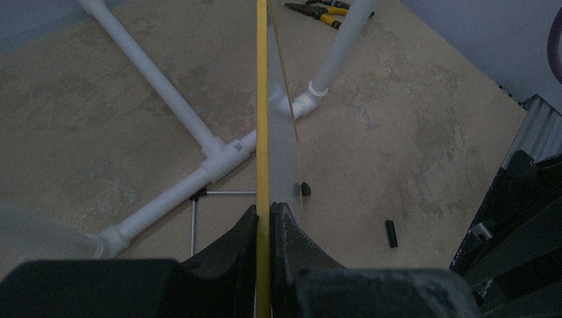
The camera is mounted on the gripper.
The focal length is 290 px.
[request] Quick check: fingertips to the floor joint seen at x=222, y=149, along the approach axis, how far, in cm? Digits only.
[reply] 19.9
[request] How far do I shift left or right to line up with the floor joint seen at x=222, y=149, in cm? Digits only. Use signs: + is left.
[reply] 8.0
